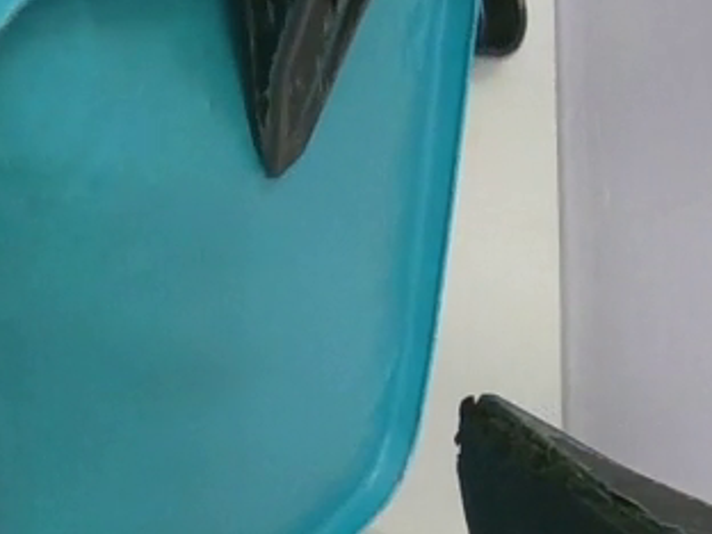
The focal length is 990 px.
1. What's the range from the camera to the teal lid @ <183, 373>? (Unit: m) Tell me briefly.
About 0.207m from the camera.
2. How far does the spot at pixel <217, 530> sit from the teal lid @ <183, 373>? (Unit: m) Tell me briefly.
Looks like 0.049m.
3. Compare the depth of the spot at pixel <578, 96> and the spot at pixel <217, 530>; which is closer to the camera? Tell me briefly.
The spot at pixel <217, 530>, I think.
4. Need depth of the spot at pixel <154, 494> from the camera. (Unit: m) Answer in a sentence.
I'd estimate 0.207m.
5. what is distance of the spot at pixel <683, 60> to the camera
(Unit: m) Tell me briefly.
Looks like 0.708m.
6. how far away is the spot at pixel <640, 418> from the camera in this shot
(Unit: m) Answer in a sentence.
I'd estimate 0.672m.
7. What's the depth of the spot at pixel <85, 462> in this frame? (Unit: m) Tell me briefly.
About 0.185m from the camera.
